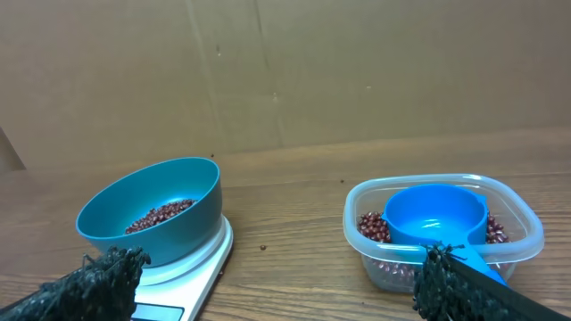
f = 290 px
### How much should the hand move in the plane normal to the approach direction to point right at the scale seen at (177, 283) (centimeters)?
11.6 centimeters left, then 18.1 centimeters down.

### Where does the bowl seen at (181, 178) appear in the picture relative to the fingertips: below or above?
Above.

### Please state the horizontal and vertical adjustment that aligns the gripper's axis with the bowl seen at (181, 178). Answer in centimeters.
15.1 centimeters left, then 13.1 centimeters down.

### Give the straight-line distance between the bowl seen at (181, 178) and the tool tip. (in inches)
~14.3 inches.

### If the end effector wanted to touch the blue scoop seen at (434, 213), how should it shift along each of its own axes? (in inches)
6.3 inches right, then 4.3 inches down, then 7.2 inches forward.

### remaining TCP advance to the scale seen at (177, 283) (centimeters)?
~15.5 centimeters.

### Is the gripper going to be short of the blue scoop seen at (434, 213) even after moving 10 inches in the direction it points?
No.

